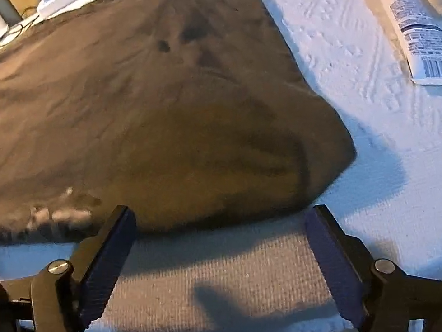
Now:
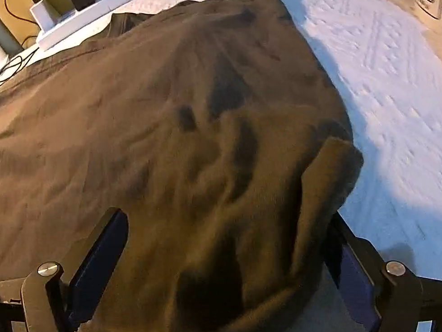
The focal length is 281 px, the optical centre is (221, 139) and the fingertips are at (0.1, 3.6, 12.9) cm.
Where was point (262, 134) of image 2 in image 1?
[220, 54]
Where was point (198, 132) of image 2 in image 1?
[170, 52]
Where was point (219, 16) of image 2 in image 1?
out of view
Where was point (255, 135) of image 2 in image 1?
[214, 55]
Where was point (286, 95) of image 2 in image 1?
[238, 30]
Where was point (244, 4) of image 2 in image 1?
out of view
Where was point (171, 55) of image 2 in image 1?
[155, 10]
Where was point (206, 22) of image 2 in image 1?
out of view
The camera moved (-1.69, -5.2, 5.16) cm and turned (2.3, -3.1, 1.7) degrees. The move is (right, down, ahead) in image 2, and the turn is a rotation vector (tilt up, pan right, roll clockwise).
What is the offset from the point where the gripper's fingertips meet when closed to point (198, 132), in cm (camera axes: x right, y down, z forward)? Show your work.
Same point in image 1: (170, 52)
Lens distortion: small
Without the rotation = (170, 52) rotated by (-2.3, 3.1, -1.7) degrees = (184, 66)
Parallax in y = 66 - 132 = -66 px
Pixels from centre = 66 - 139 = -73 px
Depth = (focal length * move down - pixels from centre * move ahead) / parallax = (281 * (-5.2) - (-73) * 5.16) / (-66) = (-1461.2 - (-376.68)) / (-66) = -1084.52 / (-66) = 16.4 cm
Right of the camera = (x - centre x) * depth / focal length = (198 - 221) * 16.4 / 281 = -1.3 cm
Down from the camera = (y - centre y) * depth / focal length = (132 - 139) * 16.4 / 281 = -0.4 cm
Offset = (right, down, depth) - fingertips = (-1.3, -0.4, 16.4) - (0.1, 3.6, 12.9) = (-1.4, -4.0, 3.5) cm
Between the fingers? no
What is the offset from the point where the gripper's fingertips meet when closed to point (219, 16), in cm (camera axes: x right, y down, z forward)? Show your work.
Same point in image 1: out of view, so can't triangulate
Depth ~ 23.8 cm
Right of the camera ~ -0.2 cm
Down from the camera ~ -11.2 cm
Offset = (right, down, depth) - fingertips = (-0.2, -11.2, 23.8) - (0.1, 3.6, 12.9) = (-0.3, -14.8, 10.9) cm
Between the fingers? no
